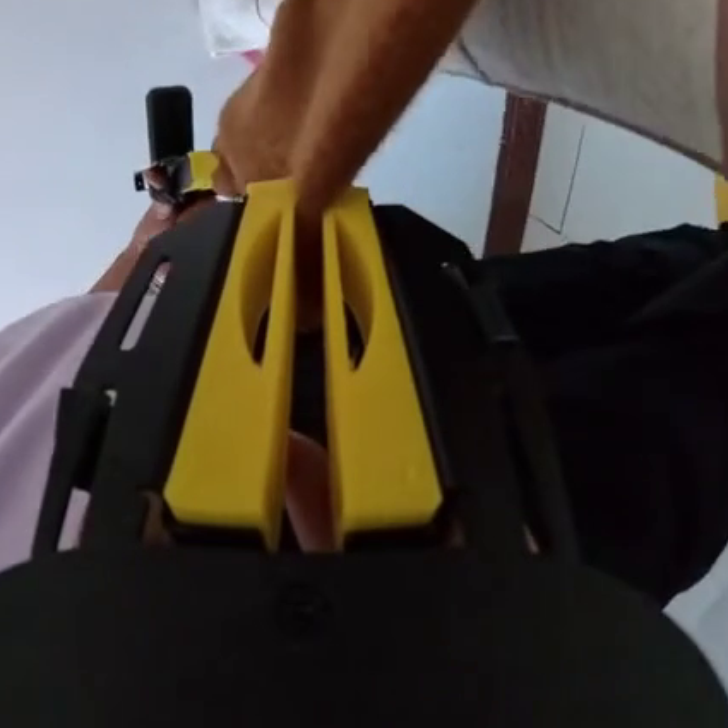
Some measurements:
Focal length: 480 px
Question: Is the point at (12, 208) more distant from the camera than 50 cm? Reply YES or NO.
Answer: YES

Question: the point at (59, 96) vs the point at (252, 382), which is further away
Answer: The point at (59, 96)

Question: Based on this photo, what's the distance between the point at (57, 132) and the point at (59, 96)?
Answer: 7.7 cm

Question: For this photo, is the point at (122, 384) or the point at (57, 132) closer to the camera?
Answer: The point at (122, 384)

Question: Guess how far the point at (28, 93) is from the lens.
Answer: 67.7 cm

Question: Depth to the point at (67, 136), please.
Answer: 77.1 cm

